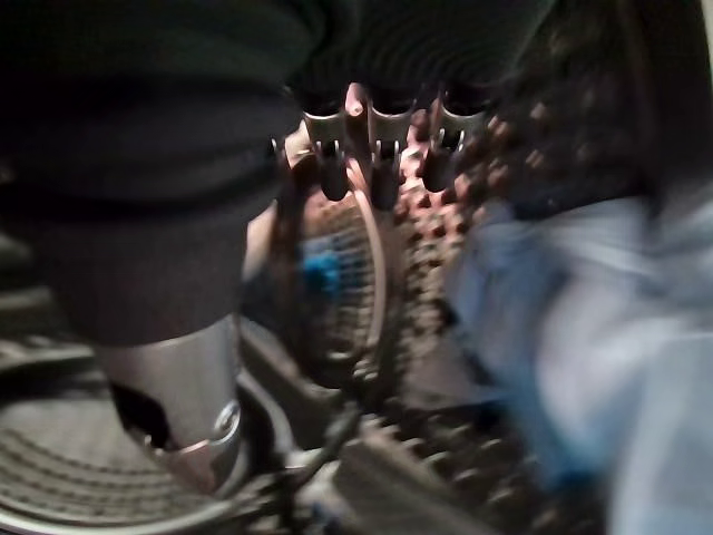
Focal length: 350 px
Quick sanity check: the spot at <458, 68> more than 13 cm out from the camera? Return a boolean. false
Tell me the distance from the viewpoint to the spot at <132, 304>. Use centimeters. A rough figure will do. About 6 cm.
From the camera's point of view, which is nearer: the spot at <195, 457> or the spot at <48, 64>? The spot at <48, 64>, it seems.
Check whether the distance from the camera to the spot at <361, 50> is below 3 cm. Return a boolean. false
